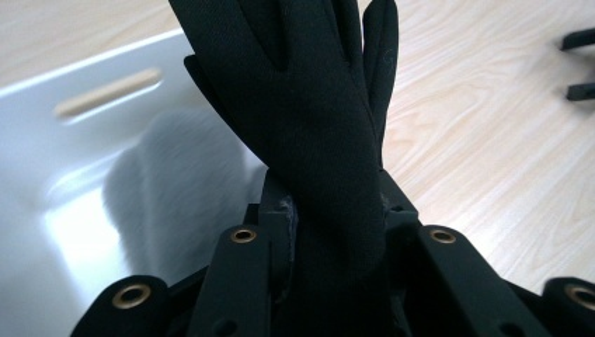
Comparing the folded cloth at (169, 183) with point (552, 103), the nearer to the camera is the folded cloth at (169, 183).
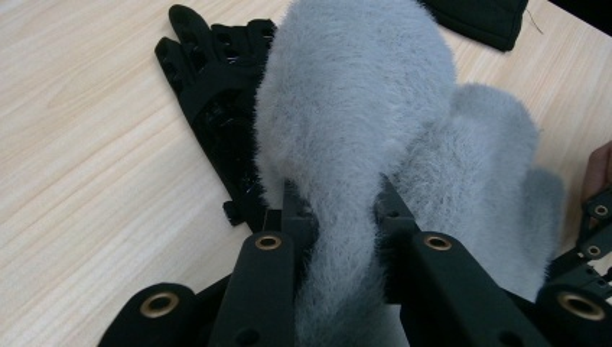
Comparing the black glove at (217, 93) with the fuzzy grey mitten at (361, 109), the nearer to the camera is the fuzzy grey mitten.
